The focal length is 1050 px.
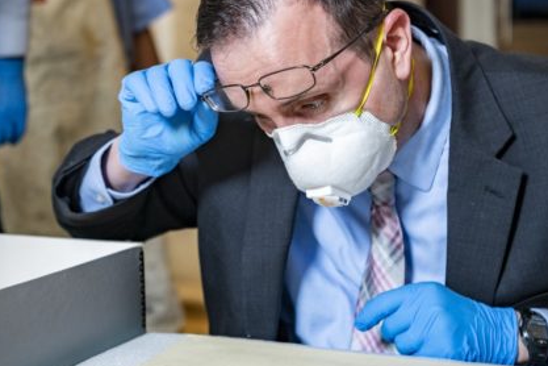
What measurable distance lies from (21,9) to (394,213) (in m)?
1.18

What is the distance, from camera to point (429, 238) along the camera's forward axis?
1.36m

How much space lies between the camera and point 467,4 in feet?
13.9

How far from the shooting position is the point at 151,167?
1.41 m

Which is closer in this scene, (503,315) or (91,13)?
(503,315)

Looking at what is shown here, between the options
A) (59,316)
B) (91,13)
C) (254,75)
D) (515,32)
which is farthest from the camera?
(515,32)

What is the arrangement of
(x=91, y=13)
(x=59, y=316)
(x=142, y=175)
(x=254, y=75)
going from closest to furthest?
(x=59, y=316), (x=254, y=75), (x=142, y=175), (x=91, y=13)

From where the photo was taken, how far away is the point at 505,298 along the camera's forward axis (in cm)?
131

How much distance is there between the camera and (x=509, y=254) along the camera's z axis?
1315 millimetres

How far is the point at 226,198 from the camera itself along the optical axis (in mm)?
1430

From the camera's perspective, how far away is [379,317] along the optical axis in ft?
4.01

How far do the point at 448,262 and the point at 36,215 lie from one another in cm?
212

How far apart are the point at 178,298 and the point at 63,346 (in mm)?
2318

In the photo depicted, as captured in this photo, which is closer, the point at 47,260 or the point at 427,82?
the point at 47,260

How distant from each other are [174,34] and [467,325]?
2578mm

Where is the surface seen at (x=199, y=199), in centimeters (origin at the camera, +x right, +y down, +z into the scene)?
(-10, 2, 147)

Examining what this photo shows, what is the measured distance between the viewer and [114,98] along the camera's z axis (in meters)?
3.22

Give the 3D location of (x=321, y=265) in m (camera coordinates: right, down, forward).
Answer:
(0.06, 0.11, 1.40)

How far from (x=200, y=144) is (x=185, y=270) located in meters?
2.46

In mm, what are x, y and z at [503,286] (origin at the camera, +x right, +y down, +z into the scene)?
(283, 127, 1309)

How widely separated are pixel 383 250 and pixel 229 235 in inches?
8.2

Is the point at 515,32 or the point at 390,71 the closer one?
the point at 390,71

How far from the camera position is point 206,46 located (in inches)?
50.1
